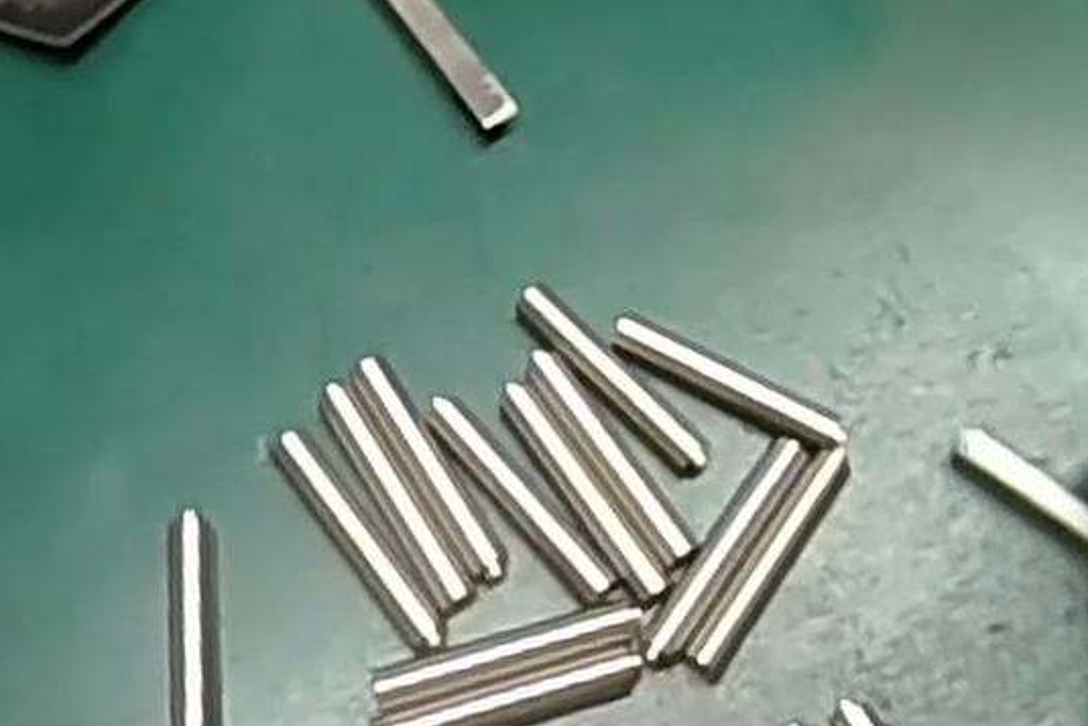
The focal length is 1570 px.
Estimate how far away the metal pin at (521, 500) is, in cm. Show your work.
Opposite edges: (431, 402), (607, 599)
Actual size ≈ 4.9 cm
Size in the image = √((607 - 431)² + (599 - 402)²) = 264 px
Depth = focal length · actual size / size in the image = 1570 · 4.9 / 264 = 29.1 cm
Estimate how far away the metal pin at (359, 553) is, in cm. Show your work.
Opposite edges: (281, 433), (437, 649)
Actual size ≈ 4.9 cm
Size in the image = √((437 - 281)² + (649 - 433)²) = 266 px
Depth = focal length · actual size / size in the image = 1570 · 4.9 / 266 = 28.9 cm
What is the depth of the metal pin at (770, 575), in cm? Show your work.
Opposite edges: (842, 447), (697, 672)
Actual size ≈ 4.9 cm
Size in the image = √((842 - 697)² + (672 - 447)²) = 268 px
Depth = focal length · actual size / size in the image = 1570 · 4.9 / 268 = 28.7 cm
